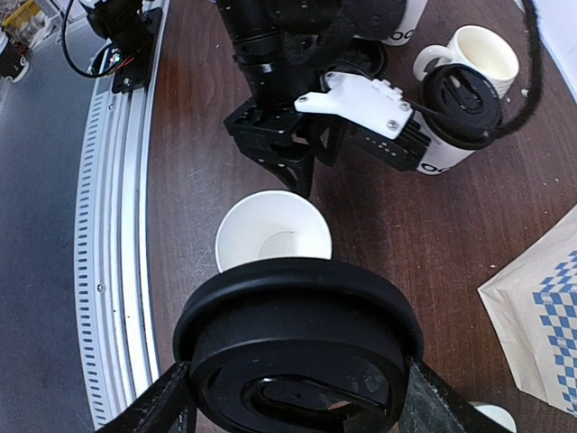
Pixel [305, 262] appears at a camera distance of 8.2 cm.
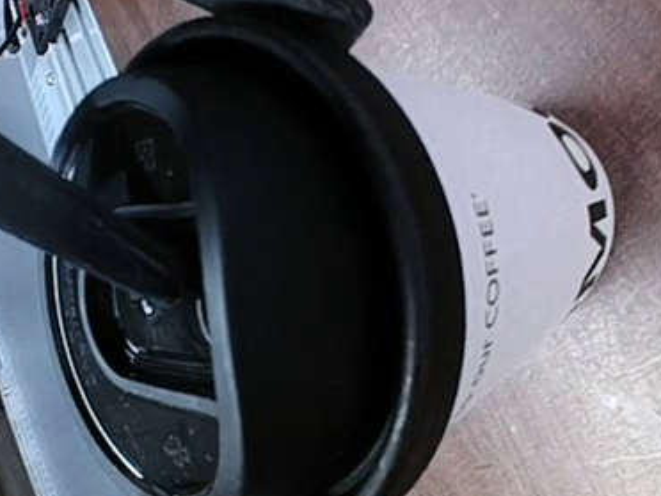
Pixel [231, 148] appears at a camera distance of 6.5 cm.
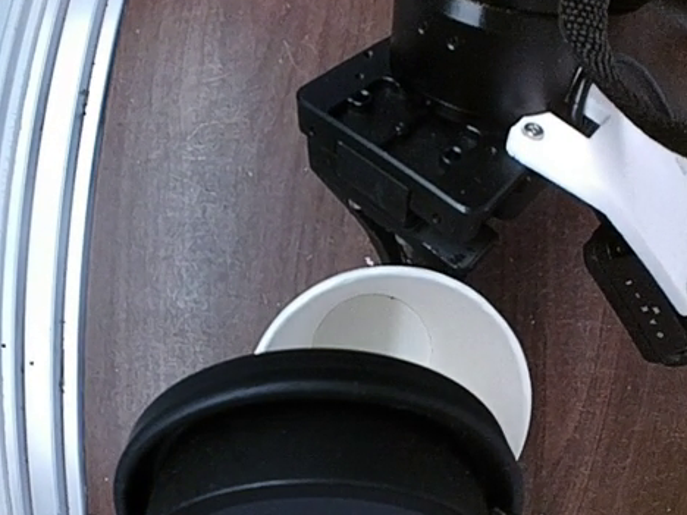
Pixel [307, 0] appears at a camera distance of 25.3 cm.
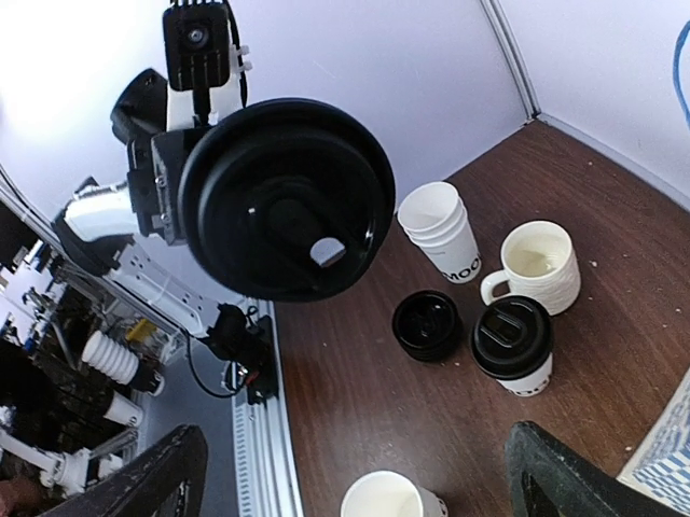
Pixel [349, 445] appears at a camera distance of 47.2 cm.
